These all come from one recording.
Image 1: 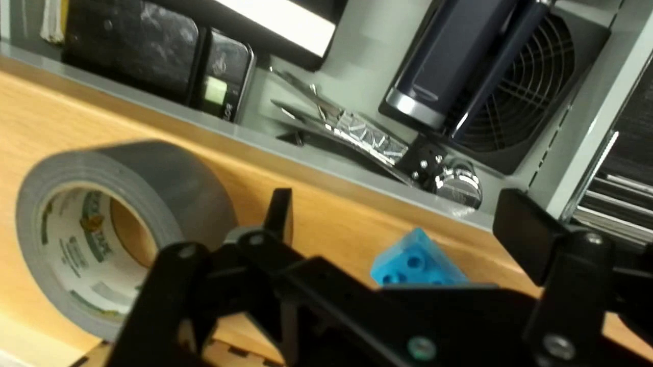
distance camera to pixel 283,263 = 99 mm.
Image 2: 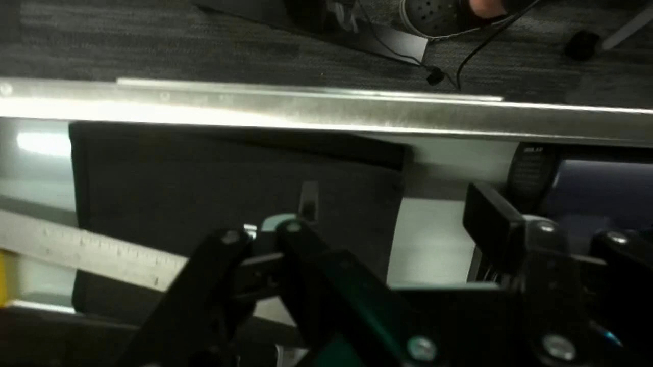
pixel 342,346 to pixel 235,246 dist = 46 mm.
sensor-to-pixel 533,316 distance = 74 mm.
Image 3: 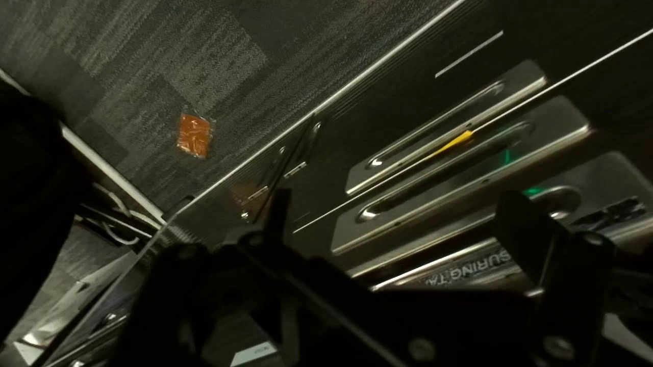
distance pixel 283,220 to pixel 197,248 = 31 mm.
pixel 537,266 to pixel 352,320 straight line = 88 mm.
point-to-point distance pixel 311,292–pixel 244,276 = 36 mm.
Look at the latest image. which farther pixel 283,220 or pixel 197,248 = Pixel 283,220.
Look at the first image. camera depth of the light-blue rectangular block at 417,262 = 194 mm.
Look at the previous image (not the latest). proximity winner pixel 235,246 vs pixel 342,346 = Pixel 342,346.
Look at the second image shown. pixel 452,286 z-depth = 97 mm.
